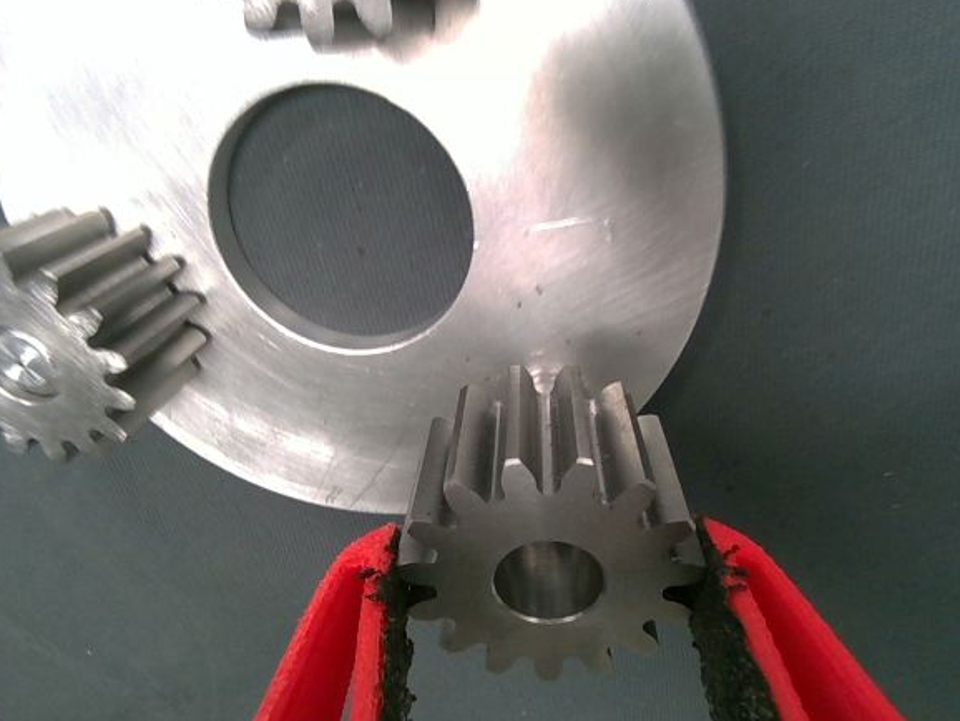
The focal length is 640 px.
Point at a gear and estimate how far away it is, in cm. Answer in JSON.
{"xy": [547, 527], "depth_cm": 8.2}
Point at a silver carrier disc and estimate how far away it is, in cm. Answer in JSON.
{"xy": [567, 95], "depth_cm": 10.2}
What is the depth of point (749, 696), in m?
0.071
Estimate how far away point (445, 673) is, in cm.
19.1
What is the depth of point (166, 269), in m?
0.122
